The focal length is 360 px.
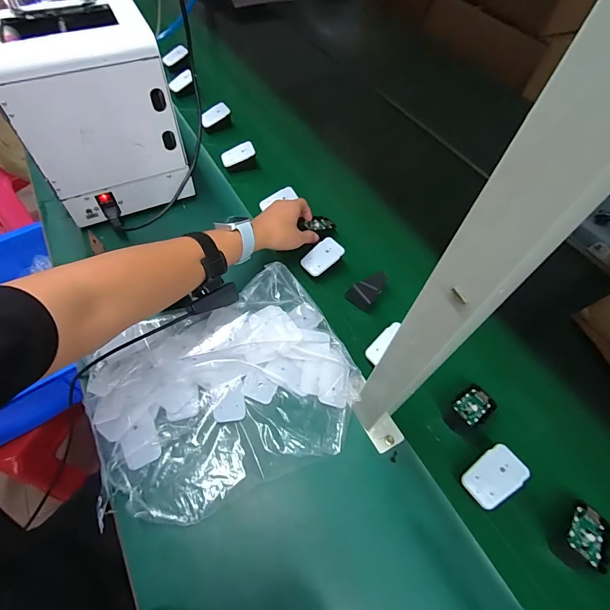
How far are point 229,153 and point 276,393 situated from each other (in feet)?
1.666

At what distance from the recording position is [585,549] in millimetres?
408

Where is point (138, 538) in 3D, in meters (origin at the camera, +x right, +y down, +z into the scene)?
(-0.181, 0.251, 0.385)

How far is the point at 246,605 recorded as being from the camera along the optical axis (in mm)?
382

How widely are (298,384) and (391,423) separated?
131 millimetres

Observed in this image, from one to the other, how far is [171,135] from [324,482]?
1.816 ft

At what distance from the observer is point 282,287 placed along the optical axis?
55.6cm

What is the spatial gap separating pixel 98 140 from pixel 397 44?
1.386 m

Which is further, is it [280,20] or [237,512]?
[280,20]

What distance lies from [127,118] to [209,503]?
0.530 metres

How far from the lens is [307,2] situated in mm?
1433

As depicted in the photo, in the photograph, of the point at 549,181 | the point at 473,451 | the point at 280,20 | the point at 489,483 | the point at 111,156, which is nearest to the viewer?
the point at 549,181

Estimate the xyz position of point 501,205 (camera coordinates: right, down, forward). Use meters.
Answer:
(0.097, -0.050, 0.182)

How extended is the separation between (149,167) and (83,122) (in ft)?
0.377

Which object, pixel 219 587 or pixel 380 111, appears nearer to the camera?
pixel 219 587

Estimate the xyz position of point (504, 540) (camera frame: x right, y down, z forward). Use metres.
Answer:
(0.235, 0.279, 0.449)

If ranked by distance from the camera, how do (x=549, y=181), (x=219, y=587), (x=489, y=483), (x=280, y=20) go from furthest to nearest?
(x=280, y=20) > (x=489, y=483) > (x=219, y=587) > (x=549, y=181)

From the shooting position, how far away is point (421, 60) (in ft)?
4.779

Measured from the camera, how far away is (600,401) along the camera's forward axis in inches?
21.86

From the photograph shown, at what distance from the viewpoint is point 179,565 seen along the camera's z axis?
388mm

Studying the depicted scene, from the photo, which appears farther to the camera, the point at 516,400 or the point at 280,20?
the point at 280,20

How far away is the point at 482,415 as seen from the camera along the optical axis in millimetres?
481

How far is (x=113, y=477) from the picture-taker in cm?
38.8
